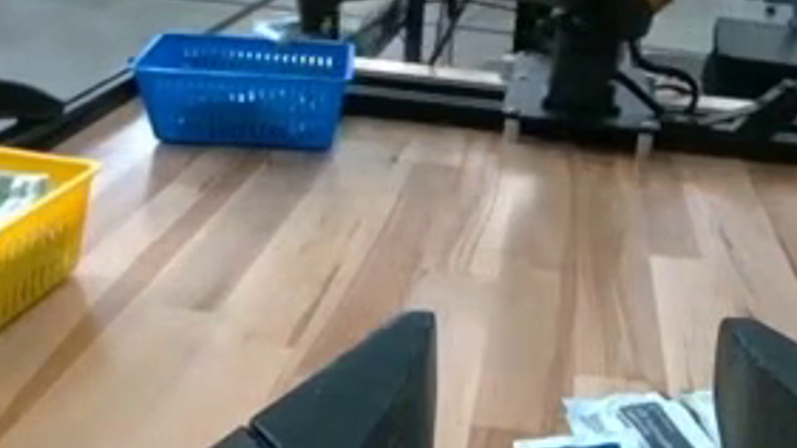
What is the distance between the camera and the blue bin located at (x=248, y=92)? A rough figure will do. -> 659mm
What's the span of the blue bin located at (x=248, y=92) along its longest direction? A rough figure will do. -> 140mm
